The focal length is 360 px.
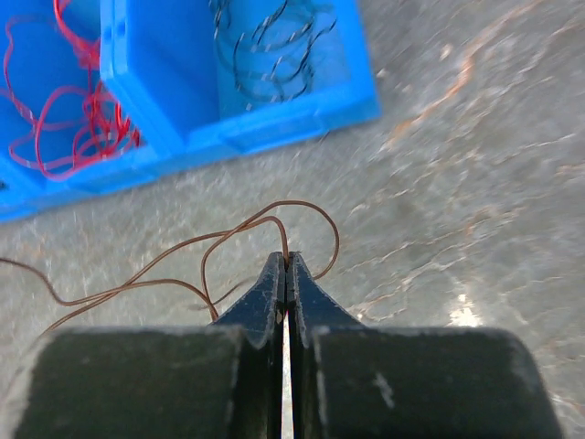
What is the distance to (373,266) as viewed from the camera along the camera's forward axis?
25.7cm

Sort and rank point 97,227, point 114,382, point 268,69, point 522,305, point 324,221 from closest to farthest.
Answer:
point 114,382, point 522,305, point 324,221, point 268,69, point 97,227

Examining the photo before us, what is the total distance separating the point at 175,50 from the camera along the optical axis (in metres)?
0.269

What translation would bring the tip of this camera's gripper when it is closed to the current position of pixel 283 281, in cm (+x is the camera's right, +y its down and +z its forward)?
(0.0, 0.3, -2.4)

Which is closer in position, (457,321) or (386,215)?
(457,321)

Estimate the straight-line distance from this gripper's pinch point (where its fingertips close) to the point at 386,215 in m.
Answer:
0.133

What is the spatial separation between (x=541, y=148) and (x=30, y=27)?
1.438 ft

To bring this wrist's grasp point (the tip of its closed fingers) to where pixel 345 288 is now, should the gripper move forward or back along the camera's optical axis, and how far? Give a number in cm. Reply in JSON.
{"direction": "forward", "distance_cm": 11.2}

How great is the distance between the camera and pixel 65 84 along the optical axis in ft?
1.156

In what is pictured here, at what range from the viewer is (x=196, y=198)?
1.049 ft

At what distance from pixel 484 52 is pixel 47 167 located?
0.371 metres

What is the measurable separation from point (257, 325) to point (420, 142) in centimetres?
22.2

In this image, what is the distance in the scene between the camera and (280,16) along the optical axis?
12.46 inches

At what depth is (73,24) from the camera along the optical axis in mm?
373

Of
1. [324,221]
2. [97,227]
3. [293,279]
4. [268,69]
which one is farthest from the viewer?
[97,227]

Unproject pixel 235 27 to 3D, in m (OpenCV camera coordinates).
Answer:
(-0.052, -0.178, 0.330)

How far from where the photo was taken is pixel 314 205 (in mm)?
279

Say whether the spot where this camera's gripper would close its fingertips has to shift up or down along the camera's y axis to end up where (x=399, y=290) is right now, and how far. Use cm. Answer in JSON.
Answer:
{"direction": "down", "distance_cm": 3.1}

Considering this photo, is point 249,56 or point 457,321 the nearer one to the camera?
point 457,321

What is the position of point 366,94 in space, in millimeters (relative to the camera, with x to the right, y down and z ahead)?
(47, -78, 221)

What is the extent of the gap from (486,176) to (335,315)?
0.672 feet

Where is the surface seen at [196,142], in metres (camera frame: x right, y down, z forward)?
(-0.069, -0.057, 0.261)

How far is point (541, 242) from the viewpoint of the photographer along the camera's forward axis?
22.3 centimetres

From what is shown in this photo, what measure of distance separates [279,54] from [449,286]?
23.3 centimetres

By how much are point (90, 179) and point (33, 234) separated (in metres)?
0.154

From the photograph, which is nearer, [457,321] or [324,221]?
[457,321]

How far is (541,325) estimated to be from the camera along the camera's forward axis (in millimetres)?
216
